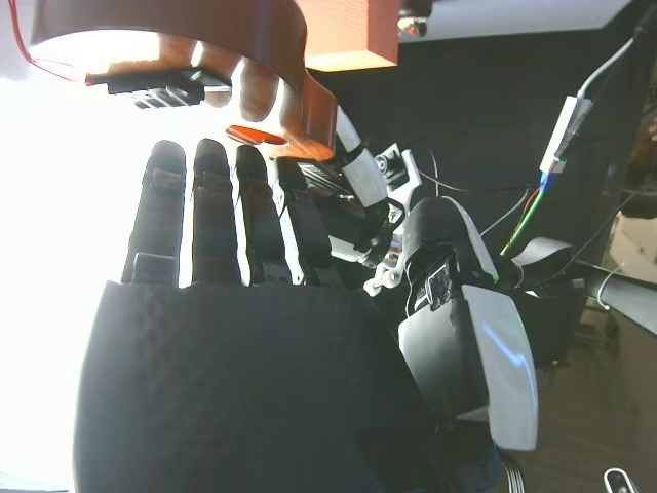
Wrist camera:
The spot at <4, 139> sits 35.5 cm from the camera.
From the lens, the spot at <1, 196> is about 36.3 cm away.
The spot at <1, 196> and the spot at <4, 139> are 6.2 cm apart.
